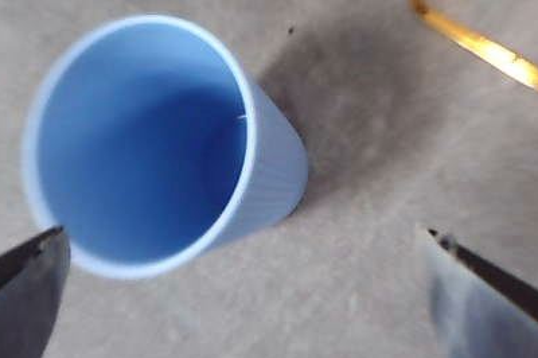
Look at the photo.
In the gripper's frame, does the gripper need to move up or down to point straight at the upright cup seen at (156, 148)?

Down

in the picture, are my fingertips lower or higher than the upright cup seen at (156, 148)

Lower

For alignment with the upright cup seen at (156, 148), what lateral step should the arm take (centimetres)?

4.4 centimetres to the left

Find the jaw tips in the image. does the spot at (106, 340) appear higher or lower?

Lower

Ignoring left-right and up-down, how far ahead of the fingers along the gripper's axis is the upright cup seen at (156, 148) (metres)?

Roughly 0.141 metres

